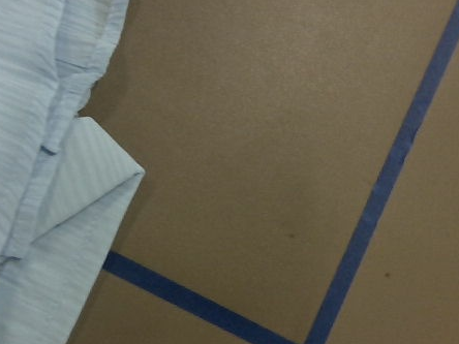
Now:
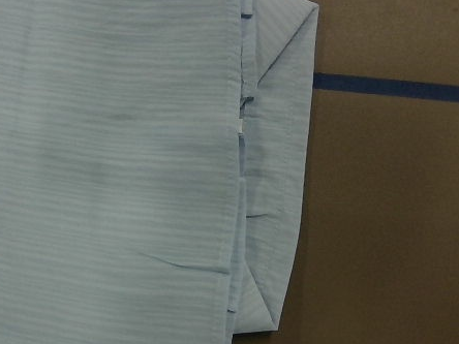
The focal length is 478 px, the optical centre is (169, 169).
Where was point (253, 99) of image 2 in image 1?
[20, 260]
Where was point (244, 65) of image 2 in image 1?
[20, 215]
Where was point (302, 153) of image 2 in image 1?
out of view
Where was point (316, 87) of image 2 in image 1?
[107, 269]
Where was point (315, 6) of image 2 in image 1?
[140, 171]
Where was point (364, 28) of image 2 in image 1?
[186, 218]
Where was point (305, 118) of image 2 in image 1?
[76, 306]
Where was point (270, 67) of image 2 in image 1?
[56, 226]
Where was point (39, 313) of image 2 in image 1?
out of view
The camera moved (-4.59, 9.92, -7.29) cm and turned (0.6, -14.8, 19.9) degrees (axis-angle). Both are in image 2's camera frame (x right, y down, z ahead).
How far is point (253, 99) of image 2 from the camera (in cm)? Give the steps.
In image 1: (20, 260)
Lens distortion: small
Without the rotation = (20, 260) rotated by (-0.6, 14.8, -19.9) degrees = (184, 285)
Shift in y = 285 - 99 = 186 px
Pixels from centre = 285 - 169 = 116 px
Depth = (focal length × move down - pixels from centre × move ahead) / shift = (478 × 9.92 - 116 × (-7.29)) / 186 = (4741.76 - (-845.64)) / 186 = 5587.4 / 186 = 30.0 cm
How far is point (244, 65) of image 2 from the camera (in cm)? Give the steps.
In image 1: (20, 215)
Lens distortion: small
Without the rotation = (20, 215) rotated by (-0.6, 14.8, -19.9) degrees = (170, 243)
Shift in y = 243 - 65 = 178 px
Pixels from centre = 243 - 169 = 74 px
Depth = (focal length × move down - pixels from centre × move ahead) / shift = (478 × 9.92 - 74 × (-7.29)) / 178 = (4741.76 - (-539.46)) / 178 = 5281.22 / 178 = 29.7 cm
